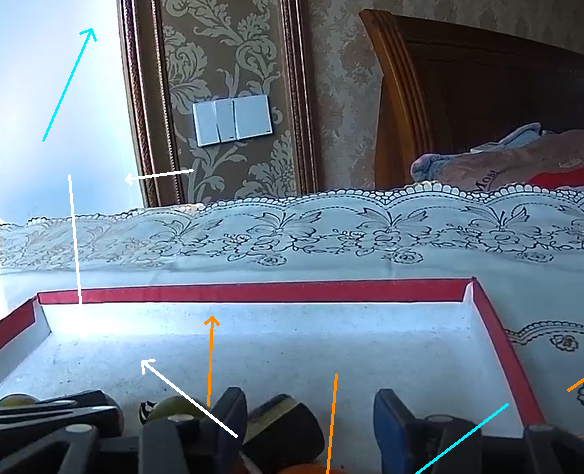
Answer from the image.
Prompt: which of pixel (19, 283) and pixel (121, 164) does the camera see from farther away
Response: pixel (121, 164)

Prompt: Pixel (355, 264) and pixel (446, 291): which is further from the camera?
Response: pixel (355, 264)

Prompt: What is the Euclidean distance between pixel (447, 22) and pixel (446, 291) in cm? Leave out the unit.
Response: 134.7

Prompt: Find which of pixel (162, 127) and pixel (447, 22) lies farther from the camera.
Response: pixel (447, 22)

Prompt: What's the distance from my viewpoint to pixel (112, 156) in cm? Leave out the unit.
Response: 86.1

